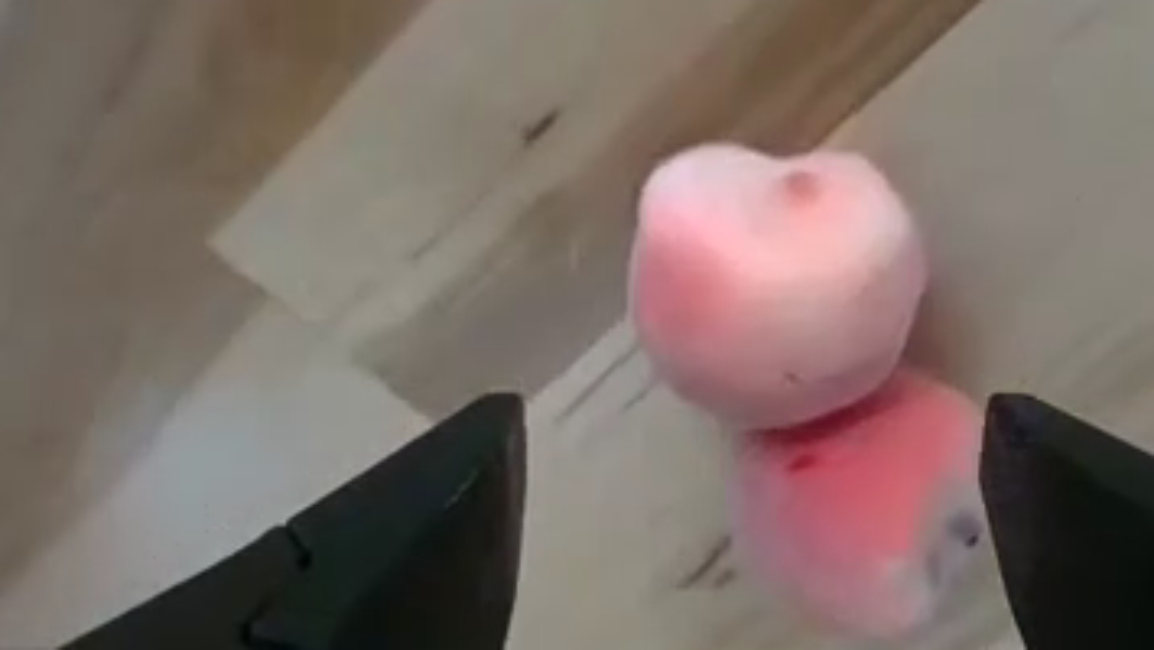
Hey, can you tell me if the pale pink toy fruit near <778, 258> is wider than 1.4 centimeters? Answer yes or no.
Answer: yes
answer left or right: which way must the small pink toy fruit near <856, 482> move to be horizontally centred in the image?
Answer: left
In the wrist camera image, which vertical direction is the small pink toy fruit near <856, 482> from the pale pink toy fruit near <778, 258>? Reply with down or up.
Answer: down
